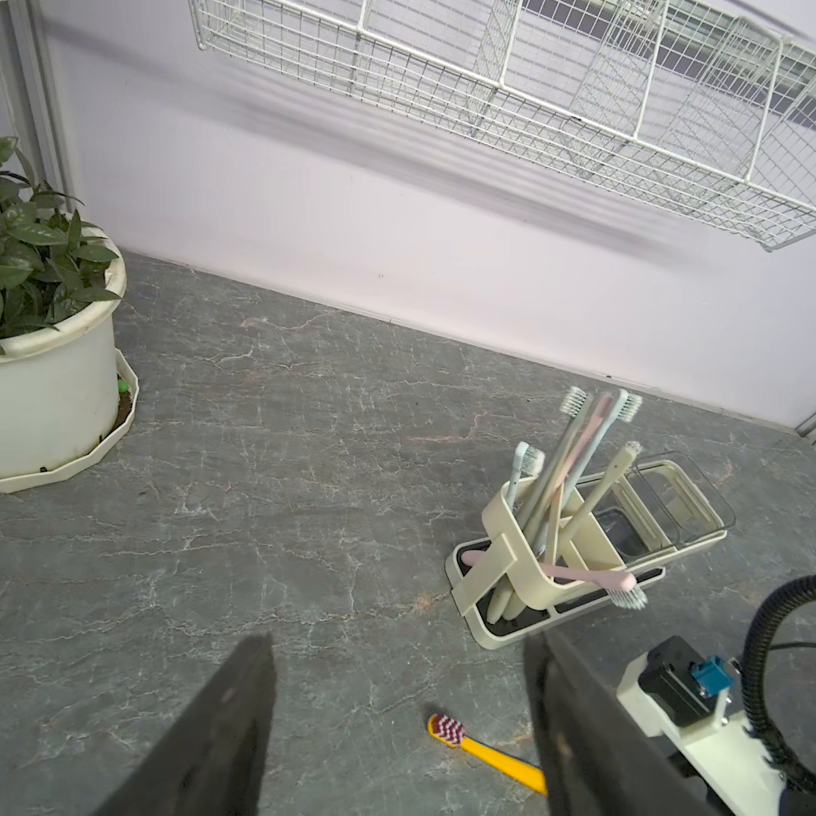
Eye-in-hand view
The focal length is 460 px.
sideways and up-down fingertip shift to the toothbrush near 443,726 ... right: 3.6 cm; down: 25.3 cm
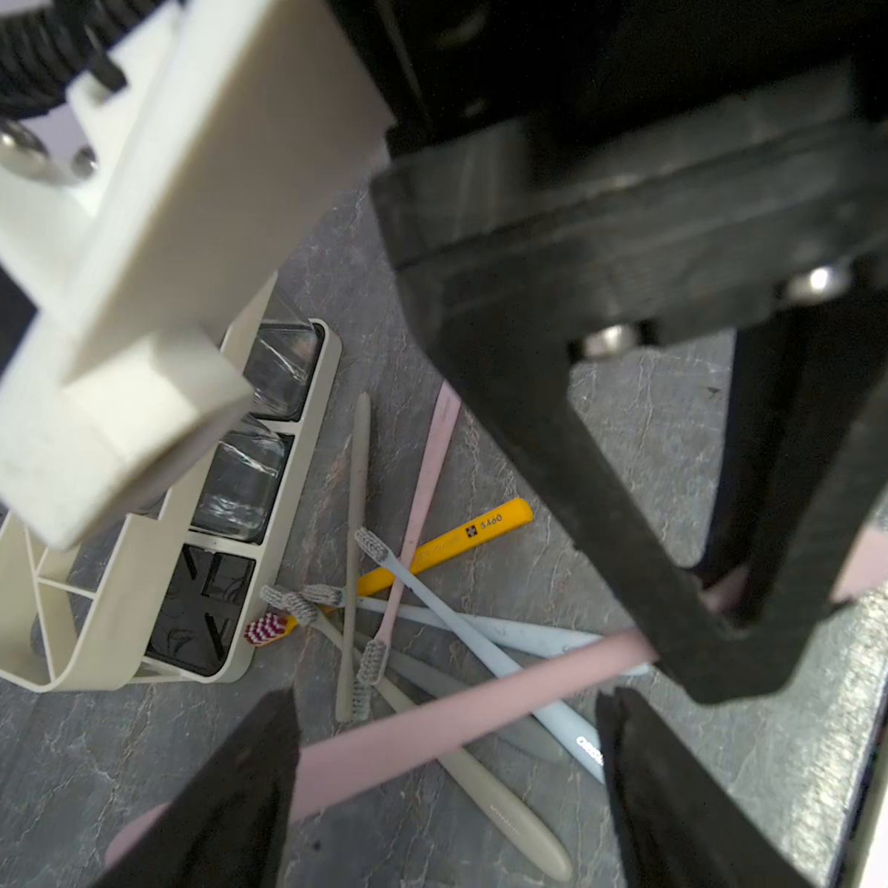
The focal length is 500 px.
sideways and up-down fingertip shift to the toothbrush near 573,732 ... right: 6.2 cm; down: 13.0 cm
